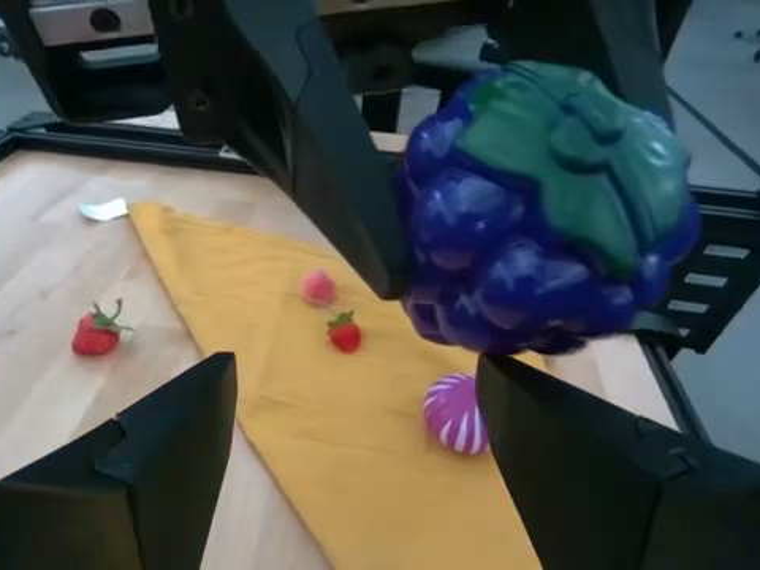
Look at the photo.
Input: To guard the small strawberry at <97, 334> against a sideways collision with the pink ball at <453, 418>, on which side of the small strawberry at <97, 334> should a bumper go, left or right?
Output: right
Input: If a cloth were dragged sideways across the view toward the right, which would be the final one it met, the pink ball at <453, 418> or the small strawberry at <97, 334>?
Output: the pink ball
